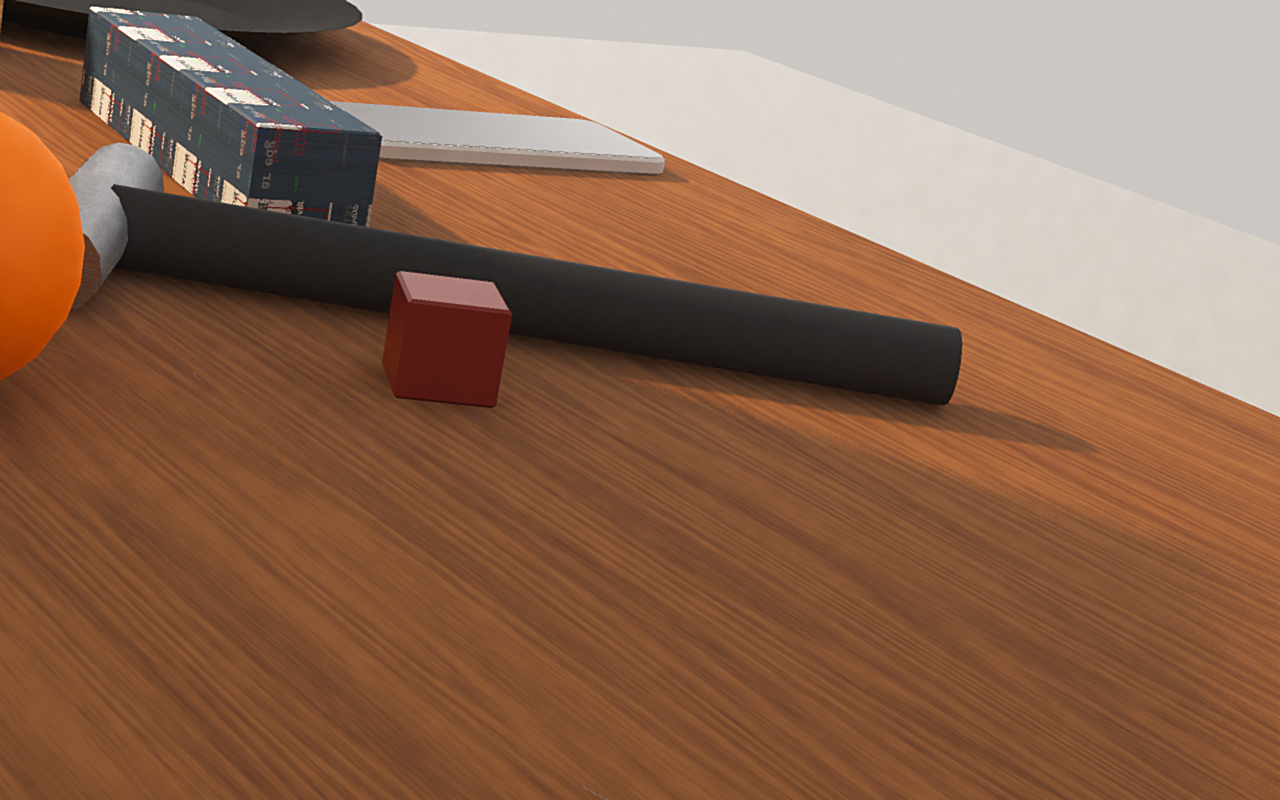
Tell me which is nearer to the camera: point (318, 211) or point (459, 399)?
point (459, 399)

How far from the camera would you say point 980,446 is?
671 mm

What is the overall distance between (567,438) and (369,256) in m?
0.105

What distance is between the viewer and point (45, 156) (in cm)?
53.7

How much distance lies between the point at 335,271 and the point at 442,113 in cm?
31.0

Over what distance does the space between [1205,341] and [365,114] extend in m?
3.652

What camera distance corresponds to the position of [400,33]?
612.5cm

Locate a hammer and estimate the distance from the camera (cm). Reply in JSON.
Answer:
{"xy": [524, 282], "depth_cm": 67.7}

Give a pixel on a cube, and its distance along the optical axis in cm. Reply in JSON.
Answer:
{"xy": [446, 340], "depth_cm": 60.8}

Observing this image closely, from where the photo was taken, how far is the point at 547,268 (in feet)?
2.233

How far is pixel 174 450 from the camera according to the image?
1.778 ft

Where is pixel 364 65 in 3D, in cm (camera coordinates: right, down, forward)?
(-13.5, -16.4, 109.2)

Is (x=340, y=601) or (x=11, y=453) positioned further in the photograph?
(x=11, y=453)

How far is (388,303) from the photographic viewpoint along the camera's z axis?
0.677 metres

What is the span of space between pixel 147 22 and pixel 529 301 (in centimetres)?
27.7

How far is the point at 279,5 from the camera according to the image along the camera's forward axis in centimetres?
114.6

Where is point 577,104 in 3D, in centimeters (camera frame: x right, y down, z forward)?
(-15.7, -74.3, 558.5)

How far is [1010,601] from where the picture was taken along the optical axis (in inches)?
21.66

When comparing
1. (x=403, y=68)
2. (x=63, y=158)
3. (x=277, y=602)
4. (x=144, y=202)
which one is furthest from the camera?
(x=403, y=68)
